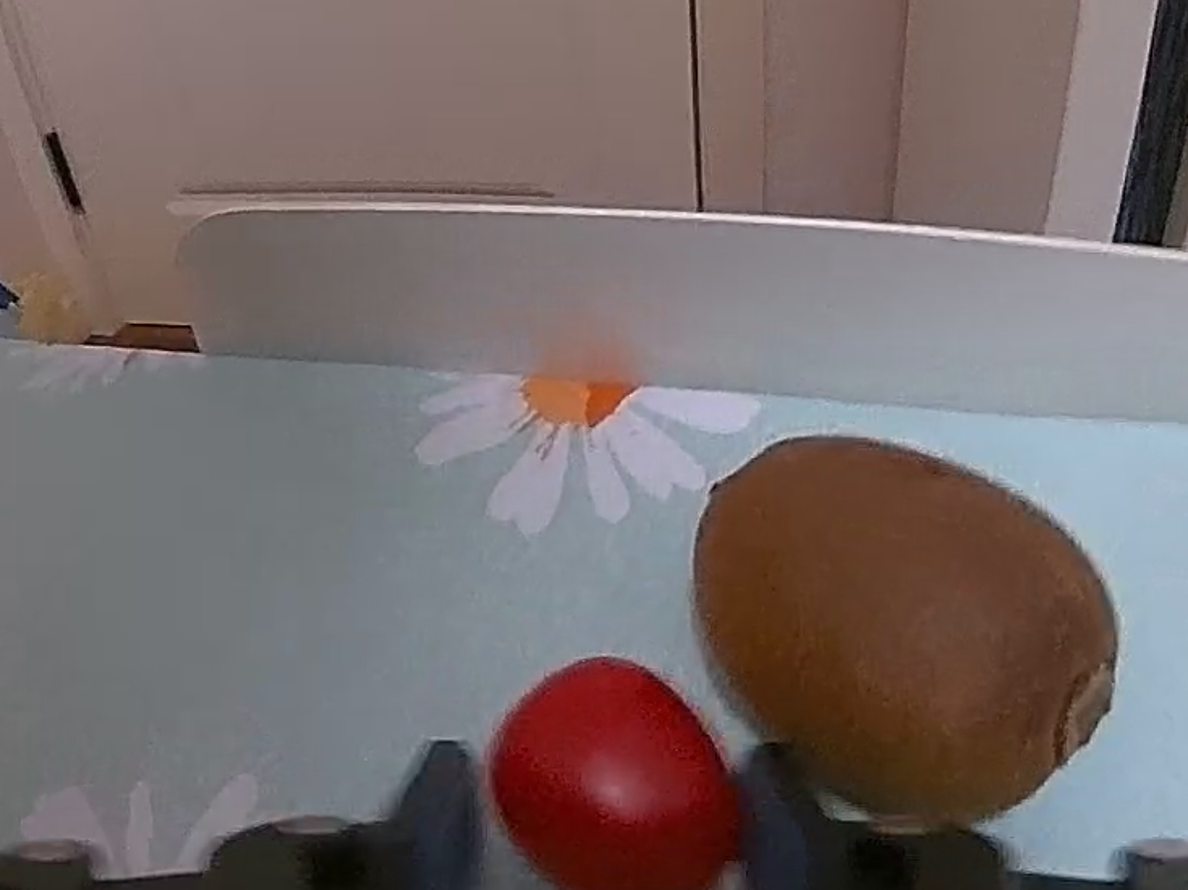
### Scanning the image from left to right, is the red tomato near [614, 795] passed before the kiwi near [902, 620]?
yes

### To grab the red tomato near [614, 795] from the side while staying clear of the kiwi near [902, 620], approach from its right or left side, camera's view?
left

